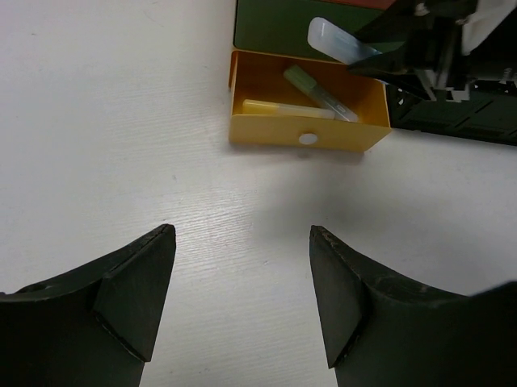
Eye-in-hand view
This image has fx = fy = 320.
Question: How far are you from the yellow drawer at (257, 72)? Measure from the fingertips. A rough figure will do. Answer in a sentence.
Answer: The Euclidean distance from the gripper fingertips to the yellow drawer is 13 inches.

